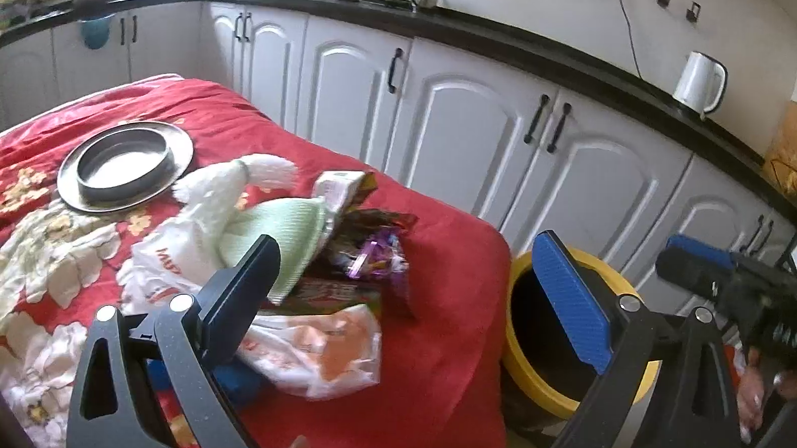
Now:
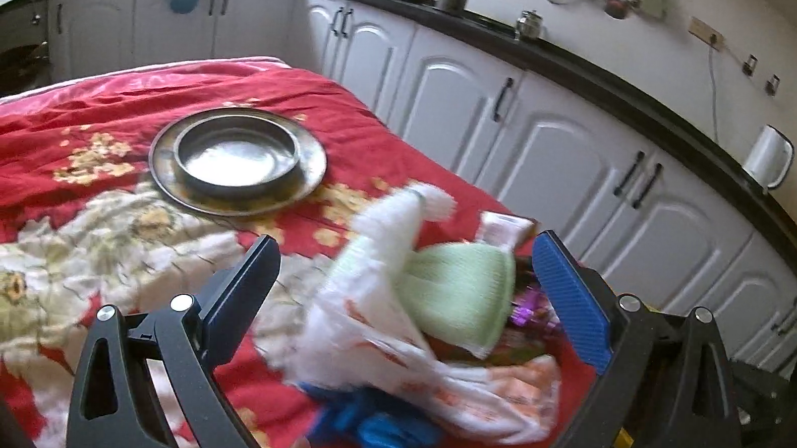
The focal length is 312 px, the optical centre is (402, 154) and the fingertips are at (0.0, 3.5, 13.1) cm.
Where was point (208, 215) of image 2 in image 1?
[97, 214]
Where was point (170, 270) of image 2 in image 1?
[67, 258]
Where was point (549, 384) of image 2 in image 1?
[370, 338]
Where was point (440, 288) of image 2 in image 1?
[244, 240]
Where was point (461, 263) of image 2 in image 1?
[269, 216]
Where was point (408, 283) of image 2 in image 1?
[223, 240]
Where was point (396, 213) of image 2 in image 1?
[207, 179]
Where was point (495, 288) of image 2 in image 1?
[296, 236]
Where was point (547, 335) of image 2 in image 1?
[387, 287]
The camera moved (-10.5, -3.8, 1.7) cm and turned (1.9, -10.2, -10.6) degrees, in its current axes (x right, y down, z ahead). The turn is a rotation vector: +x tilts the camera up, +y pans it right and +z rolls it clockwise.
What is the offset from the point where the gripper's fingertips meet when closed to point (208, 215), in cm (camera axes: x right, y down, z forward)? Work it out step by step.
Same point in image 1: (97, 214)
Lens distortion: too large to triangulate
Depth ≈ 22.0 cm
Right of the camera ≈ -16.2 cm
Down from the camera ≈ 5.1 cm
Offset = (right, down, depth) - fingertips = (-16.2, 5.1, 22.0) - (0.0, 3.5, 13.1) = (-16.2, 1.6, 8.9) cm
Would the fingertips close on that exact spot? no
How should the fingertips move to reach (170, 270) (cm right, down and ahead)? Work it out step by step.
Same point in image 1: (67, 258)
Lens distortion: too large to triangulate
Depth ≈ 16.0 cm
Right of the camera ≈ -16.0 cm
Down from the camera ≈ 8.0 cm
Offset = (right, down, depth) - fingertips = (-16.0, 8.0, 16.0) - (0.0, 3.5, 13.1) = (-16.0, 4.5, 2.9) cm
Would the fingertips close on that exact spot? no
